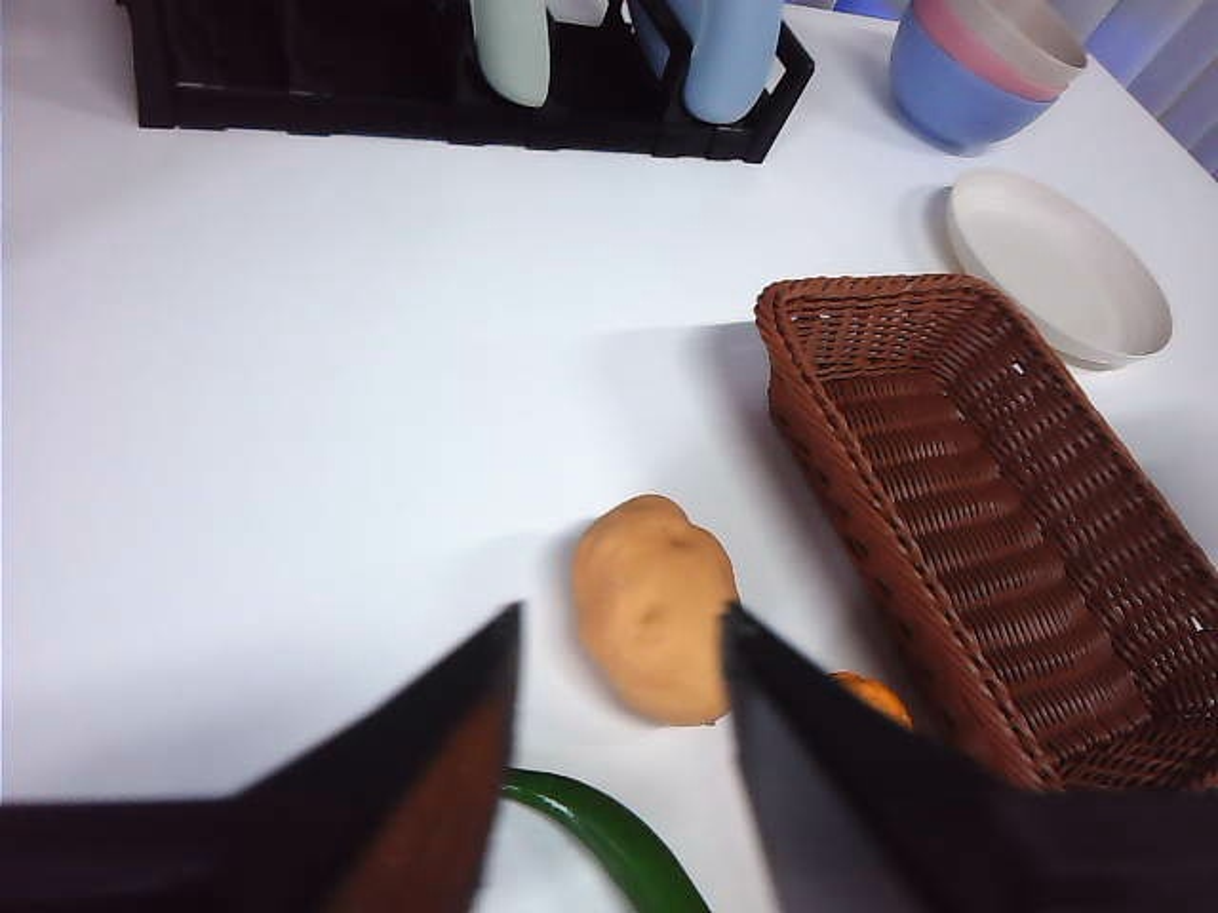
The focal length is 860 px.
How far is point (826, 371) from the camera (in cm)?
49.0
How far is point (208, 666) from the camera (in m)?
0.311
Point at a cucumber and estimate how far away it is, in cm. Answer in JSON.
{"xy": [609, 835], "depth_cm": 30.8}
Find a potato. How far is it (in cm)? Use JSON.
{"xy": [651, 603], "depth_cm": 31.5}
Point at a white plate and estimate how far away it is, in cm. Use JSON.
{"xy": [1059, 261], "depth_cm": 69.7}
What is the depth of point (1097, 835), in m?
0.054
